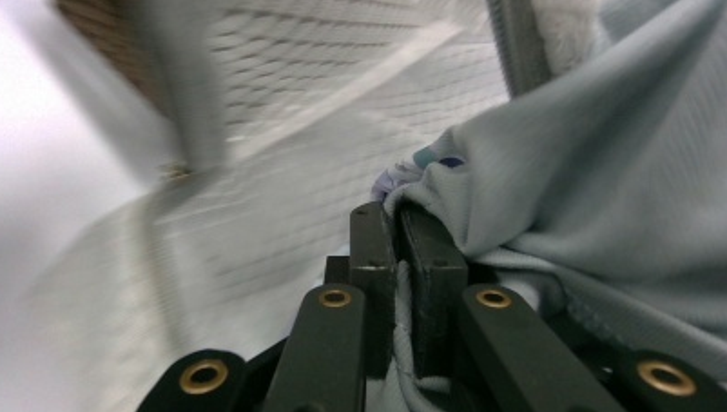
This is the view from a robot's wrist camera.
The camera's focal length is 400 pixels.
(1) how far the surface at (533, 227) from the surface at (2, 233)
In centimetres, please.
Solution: 21.9 centimetres
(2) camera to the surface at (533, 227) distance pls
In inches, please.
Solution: 3.3 inches
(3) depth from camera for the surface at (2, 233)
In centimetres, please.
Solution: 17.5 centimetres
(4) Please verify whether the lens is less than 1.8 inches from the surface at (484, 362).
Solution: no
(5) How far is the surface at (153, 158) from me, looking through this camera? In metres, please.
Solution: 0.196 metres
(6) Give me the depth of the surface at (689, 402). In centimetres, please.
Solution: 5.1 centimetres
